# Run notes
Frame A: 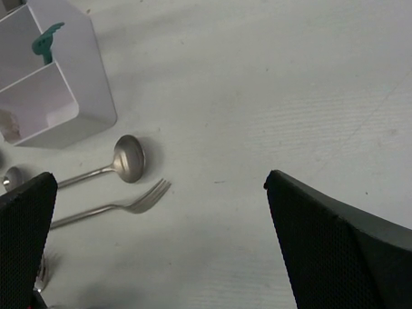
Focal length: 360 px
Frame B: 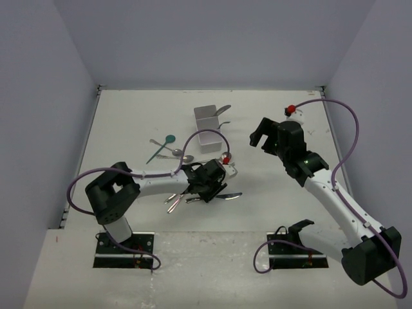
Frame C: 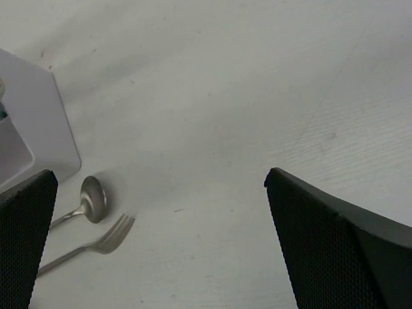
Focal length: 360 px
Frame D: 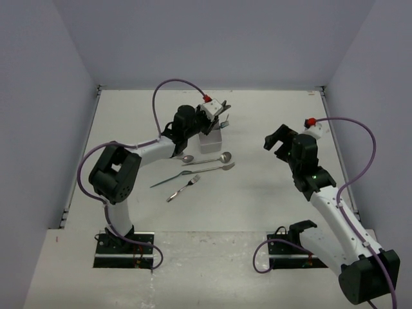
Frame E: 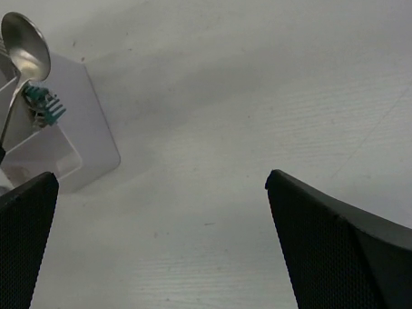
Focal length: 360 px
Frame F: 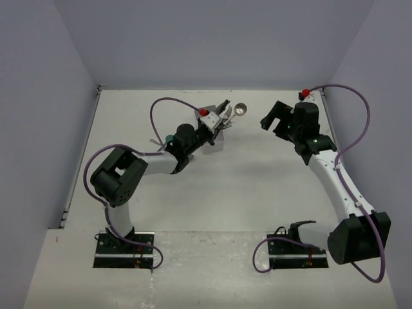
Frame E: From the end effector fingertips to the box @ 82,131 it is 24.7 cm.
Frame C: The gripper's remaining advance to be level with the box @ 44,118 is 17.2 cm.
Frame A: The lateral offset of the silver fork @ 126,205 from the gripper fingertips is 3.9 cm to the left.
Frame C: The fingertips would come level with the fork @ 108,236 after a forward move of 6.8 cm.
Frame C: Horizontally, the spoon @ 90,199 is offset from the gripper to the left.
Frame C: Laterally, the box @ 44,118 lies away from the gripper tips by 12.9 cm to the left.
